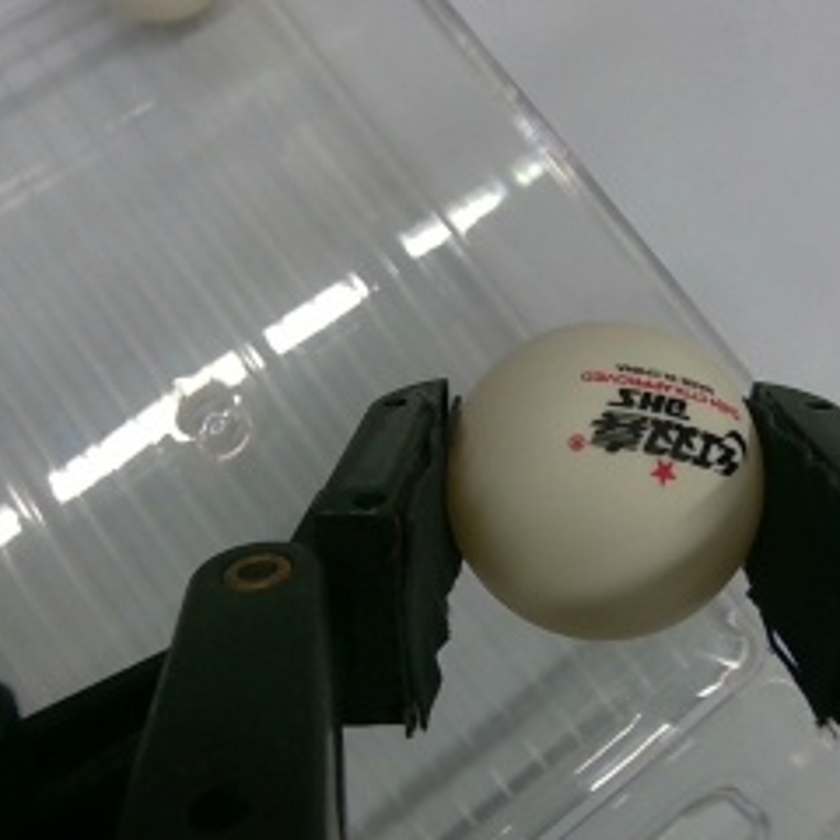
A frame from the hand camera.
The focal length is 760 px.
1. Give me the range from the camera to the white ping-pong ball.
A. 6 inches
B. 3 inches
C. 2 inches
D. 1 inch
B
2. Is the white ping-pong ball's width under 3 inches?
A. Yes
B. No
A
